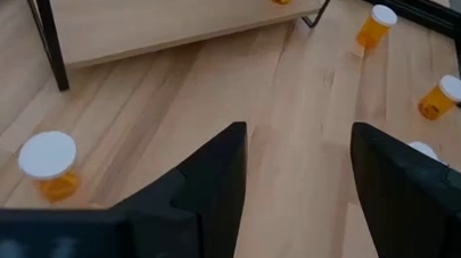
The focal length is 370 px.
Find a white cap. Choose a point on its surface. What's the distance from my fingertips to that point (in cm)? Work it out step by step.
Where the fingertips would meet: at (305, 142), depth ≈ 11.0 cm
White cap: at (47, 156), depth ≈ 32.3 cm
Ahead = object depth − fingertip depth = 32.3 − 11.0 = 21.3 cm
Right of the fingertips ≈ -20.8 cm
Down from the fingertips ≈ 5.0 cm
Total distance = √(ahead² + right² + down²) = √(21.3² + (-20.8)² + 5.0²) = 30.2 cm
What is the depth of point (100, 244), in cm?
3.4
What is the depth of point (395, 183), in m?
0.078
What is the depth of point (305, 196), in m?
0.448
